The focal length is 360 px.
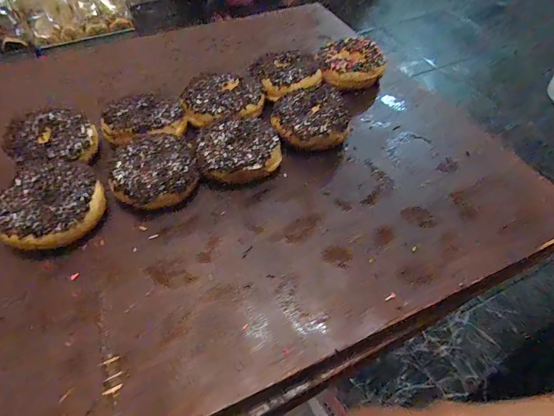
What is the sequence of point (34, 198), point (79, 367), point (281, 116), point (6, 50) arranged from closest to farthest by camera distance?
point (79, 367), point (34, 198), point (281, 116), point (6, 50)

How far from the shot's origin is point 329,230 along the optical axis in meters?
0.351

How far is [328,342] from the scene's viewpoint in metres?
0.288

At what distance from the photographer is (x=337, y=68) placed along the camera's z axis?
47.9 cm

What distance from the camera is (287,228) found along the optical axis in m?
0.352

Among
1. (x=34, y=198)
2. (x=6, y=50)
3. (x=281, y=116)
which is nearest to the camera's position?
(x=34, y=198)

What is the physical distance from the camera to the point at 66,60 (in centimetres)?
152.7

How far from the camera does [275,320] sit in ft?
0.978

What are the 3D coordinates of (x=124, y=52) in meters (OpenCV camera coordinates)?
(-0.680, -0.693, 1.599)

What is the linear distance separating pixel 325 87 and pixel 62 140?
0.306 metres

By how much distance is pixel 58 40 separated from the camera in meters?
1.484

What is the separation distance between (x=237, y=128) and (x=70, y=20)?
59.40 inches

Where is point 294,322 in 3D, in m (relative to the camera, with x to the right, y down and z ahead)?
(0.015, 0.095, 0.296)

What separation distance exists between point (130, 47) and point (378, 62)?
1.460 m

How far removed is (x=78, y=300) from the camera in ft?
1.020

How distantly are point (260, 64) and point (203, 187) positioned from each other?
0.209 metres

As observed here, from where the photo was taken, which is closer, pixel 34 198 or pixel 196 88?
pixel 34 198

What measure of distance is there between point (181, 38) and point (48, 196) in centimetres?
150.3

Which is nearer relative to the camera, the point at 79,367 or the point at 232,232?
the point at 79,367

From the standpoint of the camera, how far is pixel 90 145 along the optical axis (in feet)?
1.307

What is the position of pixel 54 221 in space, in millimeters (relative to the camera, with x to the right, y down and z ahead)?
(-200, 12, 323)

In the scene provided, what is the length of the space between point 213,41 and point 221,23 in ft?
0.280
